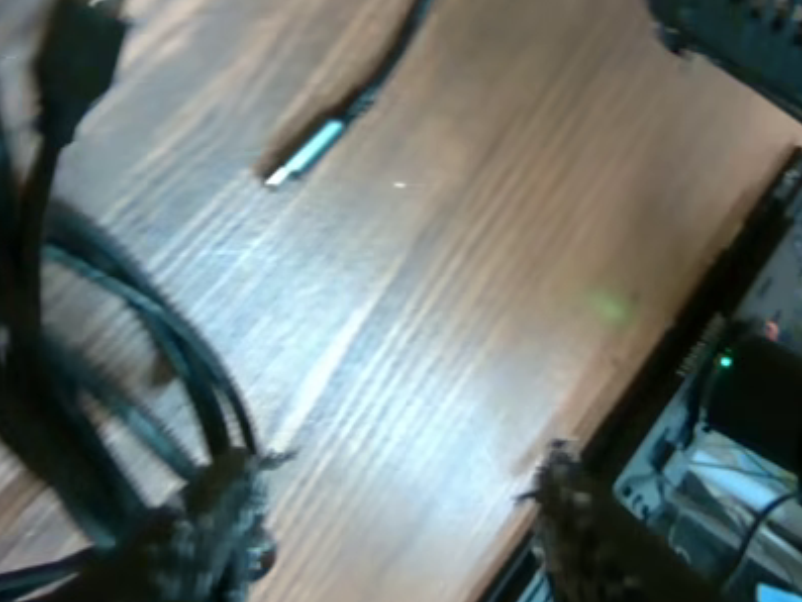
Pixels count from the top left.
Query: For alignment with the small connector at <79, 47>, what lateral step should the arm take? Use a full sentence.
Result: In the left-right direction, the small connector at <79, 47> is displaced from the claw by 7.8 centimeters left.
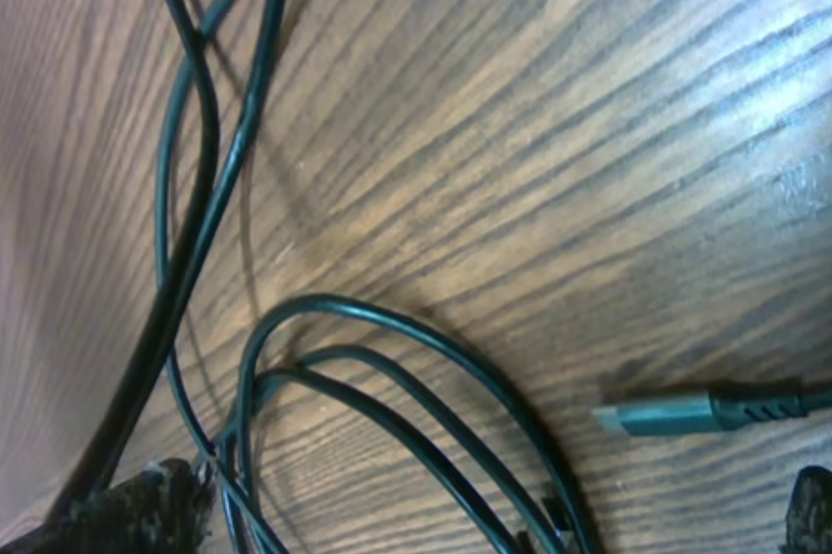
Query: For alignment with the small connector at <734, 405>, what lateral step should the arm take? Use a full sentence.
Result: In the left-right direction, the small connector at <734, 405> is displaced from the claw by 4.5 centimeters right.
